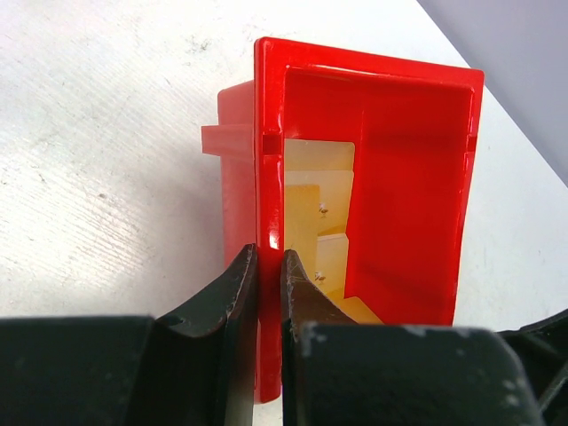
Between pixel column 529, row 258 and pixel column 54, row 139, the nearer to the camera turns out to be pixel column 54, row 139.
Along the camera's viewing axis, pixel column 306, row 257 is 220 mm out.
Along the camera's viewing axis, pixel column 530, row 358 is 166 mm out.
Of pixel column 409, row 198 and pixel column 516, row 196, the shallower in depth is pixel column 409, row 198.
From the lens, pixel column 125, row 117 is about 242 mm away.
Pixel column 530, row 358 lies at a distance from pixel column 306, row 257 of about 125 mm.
